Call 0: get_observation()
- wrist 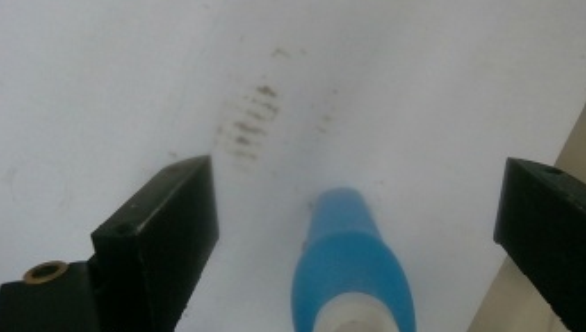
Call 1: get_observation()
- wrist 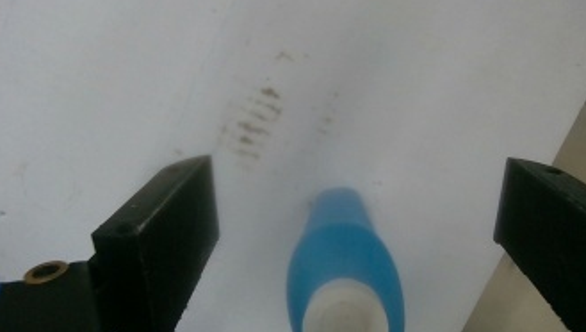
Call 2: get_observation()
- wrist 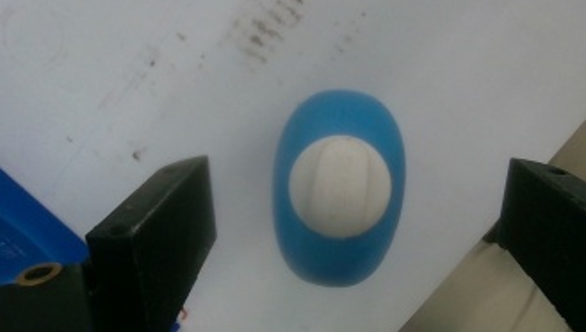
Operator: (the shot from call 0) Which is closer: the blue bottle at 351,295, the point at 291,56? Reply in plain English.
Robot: The blue bottle at 351,295, I think.
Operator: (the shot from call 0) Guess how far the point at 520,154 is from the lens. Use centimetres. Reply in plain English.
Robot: That's 30.1 cm.
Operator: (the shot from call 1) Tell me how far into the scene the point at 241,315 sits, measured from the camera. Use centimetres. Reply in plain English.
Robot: It's roughly 34.3 cm from the lens.
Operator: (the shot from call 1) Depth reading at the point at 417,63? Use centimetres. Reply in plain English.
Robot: About 31.6 cm from the camera.
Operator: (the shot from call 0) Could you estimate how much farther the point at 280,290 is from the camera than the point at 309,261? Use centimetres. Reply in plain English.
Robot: Depth difference is 16.4 cm.
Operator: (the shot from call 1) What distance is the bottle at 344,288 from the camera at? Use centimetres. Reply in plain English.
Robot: Estimated at 14.8 cm.
